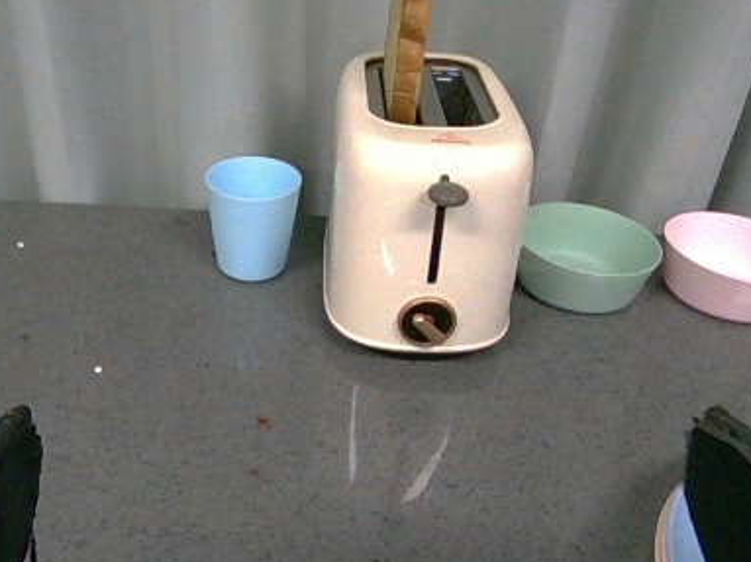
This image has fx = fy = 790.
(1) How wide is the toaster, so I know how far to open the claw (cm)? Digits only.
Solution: 12.8
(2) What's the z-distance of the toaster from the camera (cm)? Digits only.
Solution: 47.3
